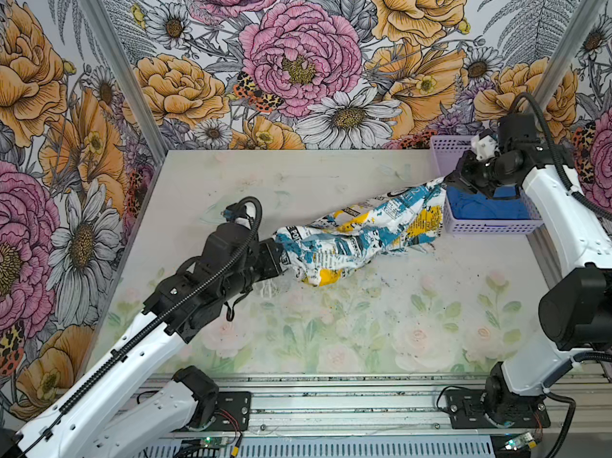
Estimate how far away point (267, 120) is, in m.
1.177
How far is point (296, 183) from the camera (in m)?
1.156
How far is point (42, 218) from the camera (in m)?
0.742
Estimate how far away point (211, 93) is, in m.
1.100
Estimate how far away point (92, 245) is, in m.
0.903
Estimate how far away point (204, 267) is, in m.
0.532
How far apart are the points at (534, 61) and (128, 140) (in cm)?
118.5
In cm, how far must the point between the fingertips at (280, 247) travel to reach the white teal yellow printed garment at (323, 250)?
9.2
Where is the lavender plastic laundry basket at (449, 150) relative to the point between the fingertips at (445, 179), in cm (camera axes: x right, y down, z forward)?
13.2, -10.0, 35.9
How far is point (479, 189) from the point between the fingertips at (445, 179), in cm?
10.4
